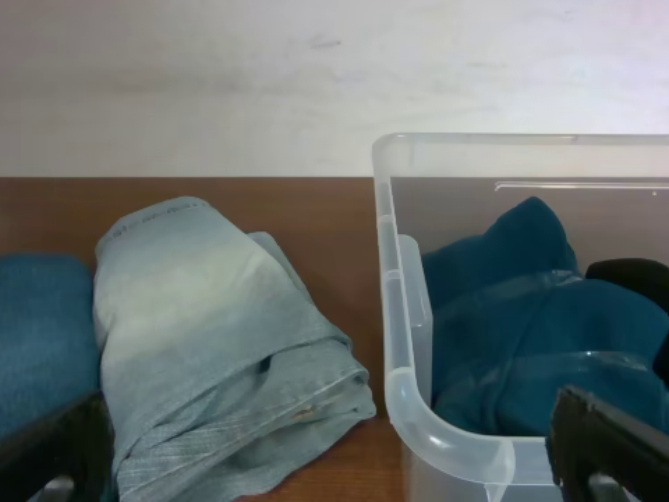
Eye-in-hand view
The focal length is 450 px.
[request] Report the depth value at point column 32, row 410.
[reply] 232 mm
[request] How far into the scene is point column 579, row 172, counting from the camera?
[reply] 351 mm
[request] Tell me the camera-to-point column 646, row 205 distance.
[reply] 359 mm
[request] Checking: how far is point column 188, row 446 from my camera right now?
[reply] 234 mm
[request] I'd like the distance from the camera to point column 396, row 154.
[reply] 345 mm
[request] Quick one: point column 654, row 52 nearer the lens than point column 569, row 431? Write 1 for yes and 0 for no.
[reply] 0
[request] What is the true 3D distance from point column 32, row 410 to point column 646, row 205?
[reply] 441 mm
